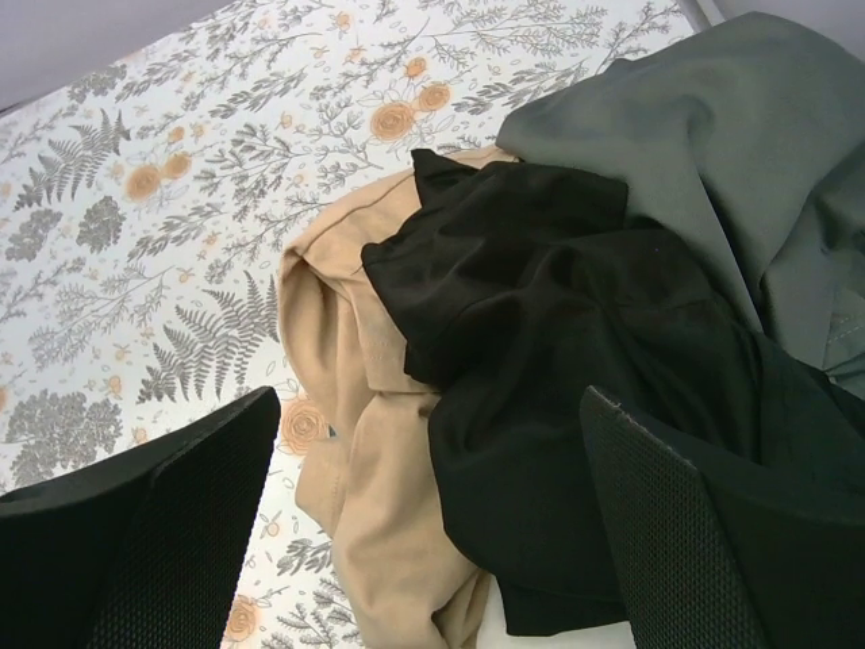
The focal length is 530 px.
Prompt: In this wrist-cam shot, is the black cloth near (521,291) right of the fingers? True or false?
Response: true

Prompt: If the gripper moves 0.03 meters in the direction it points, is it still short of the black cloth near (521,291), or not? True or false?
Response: true

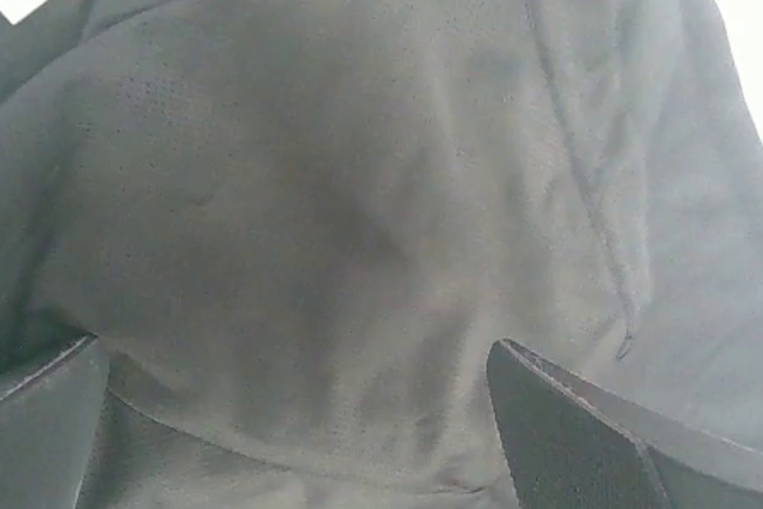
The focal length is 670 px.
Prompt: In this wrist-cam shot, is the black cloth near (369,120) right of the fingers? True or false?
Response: true

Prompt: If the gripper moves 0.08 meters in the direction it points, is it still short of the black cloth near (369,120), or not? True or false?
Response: false

